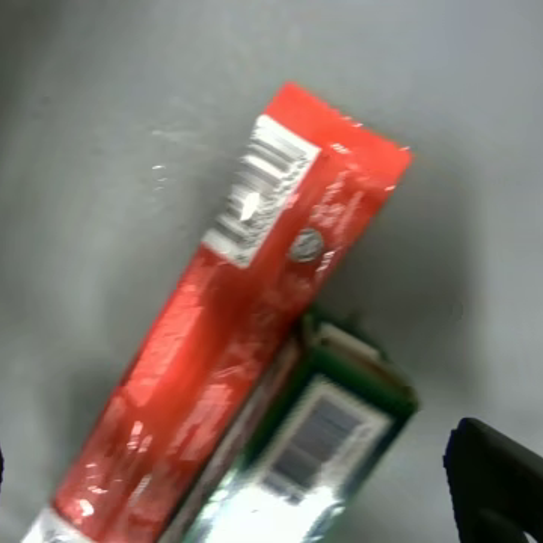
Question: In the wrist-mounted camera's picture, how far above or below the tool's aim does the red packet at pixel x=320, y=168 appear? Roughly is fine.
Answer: About 4 centimeters up.

